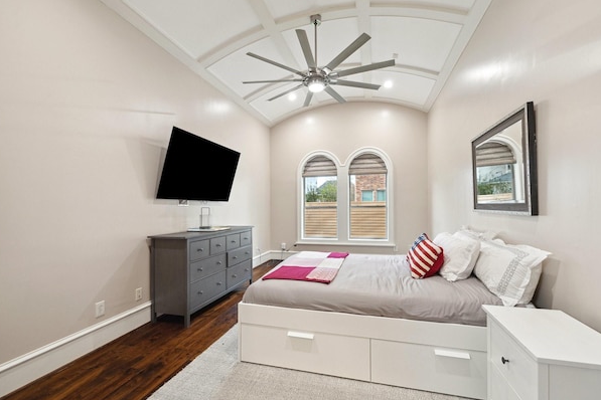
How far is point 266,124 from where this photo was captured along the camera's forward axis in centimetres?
554

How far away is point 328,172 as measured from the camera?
5408 millimetres

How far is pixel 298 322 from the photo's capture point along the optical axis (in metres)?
1.88

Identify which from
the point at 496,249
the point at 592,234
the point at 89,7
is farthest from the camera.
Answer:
the point at 89,7

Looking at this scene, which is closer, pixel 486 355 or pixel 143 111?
pixel 486 355

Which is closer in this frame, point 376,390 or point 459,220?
point 376,390

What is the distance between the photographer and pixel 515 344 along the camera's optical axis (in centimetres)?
110

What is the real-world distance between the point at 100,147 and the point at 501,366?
329cm

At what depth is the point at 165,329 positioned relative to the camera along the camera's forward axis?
262 centimetres

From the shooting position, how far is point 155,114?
2906 mm

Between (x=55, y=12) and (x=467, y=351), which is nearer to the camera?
(x=467, y=351)

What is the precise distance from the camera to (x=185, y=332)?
2545 millimetres

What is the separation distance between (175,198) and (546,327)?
327cm

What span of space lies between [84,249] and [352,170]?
437cm

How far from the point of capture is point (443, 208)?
3.80 metres

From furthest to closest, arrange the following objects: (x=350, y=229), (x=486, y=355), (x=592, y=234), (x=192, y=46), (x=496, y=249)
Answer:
(x=350, y=229) → (x=192, y=46) → (x=496, y=249) → (x=486, y=355) → (x=592, y=234)

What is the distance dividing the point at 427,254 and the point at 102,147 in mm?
3046

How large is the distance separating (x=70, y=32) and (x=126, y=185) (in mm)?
1327

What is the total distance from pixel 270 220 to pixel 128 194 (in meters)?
3.32

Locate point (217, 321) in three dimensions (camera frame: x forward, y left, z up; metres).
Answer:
(2.77, 0.89, -1.31)

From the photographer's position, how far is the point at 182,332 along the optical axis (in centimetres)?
255

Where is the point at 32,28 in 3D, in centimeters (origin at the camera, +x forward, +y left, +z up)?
(190, 196, 126)

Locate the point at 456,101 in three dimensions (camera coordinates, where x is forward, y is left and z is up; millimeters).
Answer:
(3174, -2009, 1275)
